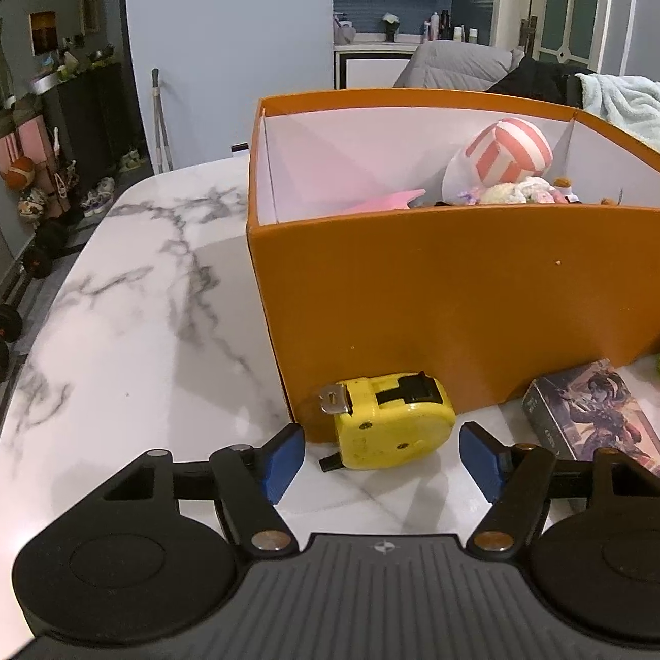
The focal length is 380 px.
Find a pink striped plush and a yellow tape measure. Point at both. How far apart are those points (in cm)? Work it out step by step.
Pink striped plush: at (506, 153), depth ≈ 21.9 cm
Yellow tape measure: at (392, 422), depth ≈ 13.5 cm
Gap in the image plane ≈ 17.1 cm
Depth gap = 21.9 - 13.5 = 8.4 cm
Total distance = √(gap in the image plane² + depth gap²) = √(17.1² + 8.4²) = 19.1 cm
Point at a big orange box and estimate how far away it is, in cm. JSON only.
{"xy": [465, 285], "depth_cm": 12.3}
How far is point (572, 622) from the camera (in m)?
0.038
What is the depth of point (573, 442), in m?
0.156
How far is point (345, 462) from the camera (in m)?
0.149
